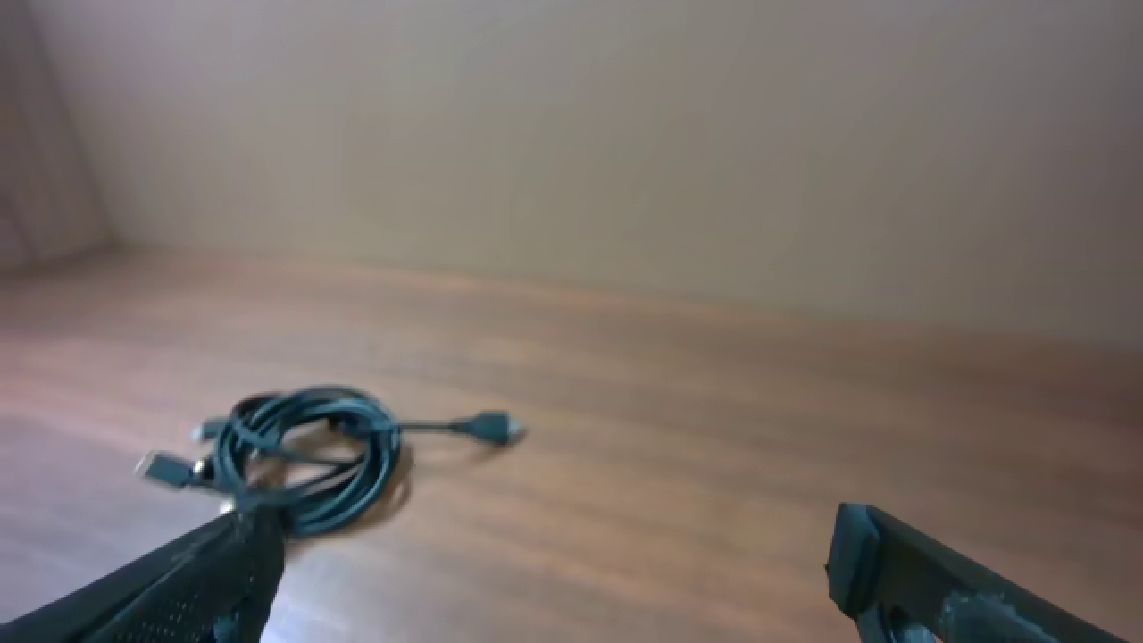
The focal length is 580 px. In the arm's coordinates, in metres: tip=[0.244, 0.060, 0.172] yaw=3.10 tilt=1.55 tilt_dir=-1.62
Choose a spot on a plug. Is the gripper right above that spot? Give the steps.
Plug: at (486, 427)
Going straight down, the gripper lands: below the picture
Gap right in the picture ≈ -0.062 m
Gap up in the picture ≈ 0.269 m
Picture right, in the arm's axes = (cos(yaw), sin(yaw)) = (cos(3.10), sin(3.10)) = (-0.999, 0.042)
Picture up, in the arm's axes = (-sin(yaw), cos(yaw)) = (-0.042, -0.999)
Move = gap right × picture right + gap up × picture up = -0.062 × (-0.999, 0.042) + 0.269 × (-0.042, -0.999) = (0.051, -0.271) m
Goal = tip + move = (0.244, 0.060) + (0.051, -0.271) = (0.295, -0.211) m
Distance to move = √(0.051² + (-0.271)²) = 0.276 m
Lined up (within 0.02 m)? 0.276 ≥ 0.02, so no
